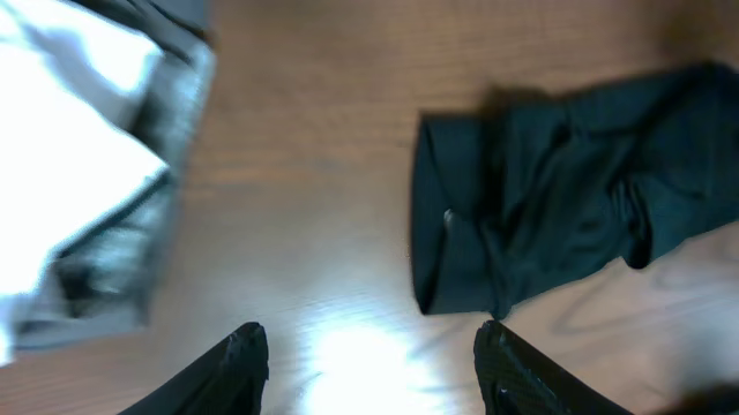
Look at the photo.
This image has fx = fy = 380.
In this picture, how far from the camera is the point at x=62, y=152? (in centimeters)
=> 19.2 centimeters
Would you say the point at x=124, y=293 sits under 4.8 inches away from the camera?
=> nope
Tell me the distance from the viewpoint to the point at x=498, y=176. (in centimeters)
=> 35.8 centimeters
